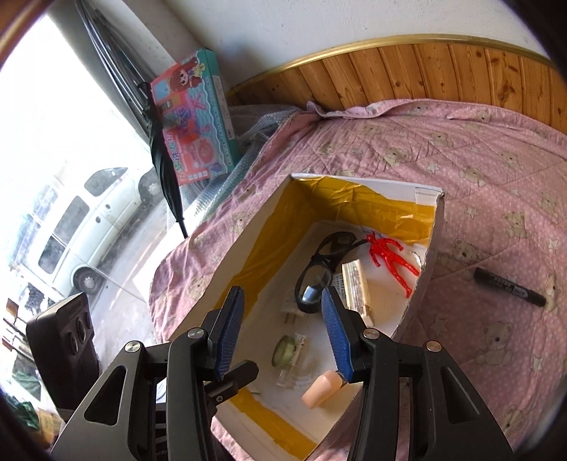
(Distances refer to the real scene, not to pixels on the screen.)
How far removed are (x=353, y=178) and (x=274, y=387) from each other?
29.7 cm

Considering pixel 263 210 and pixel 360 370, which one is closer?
pixel 360 370

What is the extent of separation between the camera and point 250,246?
304mm

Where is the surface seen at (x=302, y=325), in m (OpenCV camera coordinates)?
(0.031, 0.129, 0.294)

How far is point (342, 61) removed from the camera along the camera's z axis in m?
0.436

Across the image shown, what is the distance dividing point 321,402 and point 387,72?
67.3 centimetres

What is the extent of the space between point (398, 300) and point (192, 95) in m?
0.813

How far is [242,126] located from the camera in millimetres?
678

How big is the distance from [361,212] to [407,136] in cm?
27.6

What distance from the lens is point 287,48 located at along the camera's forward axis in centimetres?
48.6

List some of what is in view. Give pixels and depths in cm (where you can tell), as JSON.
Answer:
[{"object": "black marker", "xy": [510, 286]}, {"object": "toy carton", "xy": [195, 117], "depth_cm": 64.3}, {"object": "red toy man", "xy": [390, 259], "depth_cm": 27.5}]

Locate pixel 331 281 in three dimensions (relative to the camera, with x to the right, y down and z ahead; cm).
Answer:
(6.6, 6.0, 27.8)

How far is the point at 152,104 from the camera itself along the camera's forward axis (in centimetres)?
64.1

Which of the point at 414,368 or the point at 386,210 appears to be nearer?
the point at 414,368

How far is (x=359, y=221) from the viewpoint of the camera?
1.038 ft

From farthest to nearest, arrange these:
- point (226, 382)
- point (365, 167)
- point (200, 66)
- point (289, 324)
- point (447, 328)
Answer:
point (200, 66)
point (365, 167)
point (289, 324)
point (447, 328)
point (226, 382)

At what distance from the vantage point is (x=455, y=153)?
0.311m

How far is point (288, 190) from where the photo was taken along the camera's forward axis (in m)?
0.327
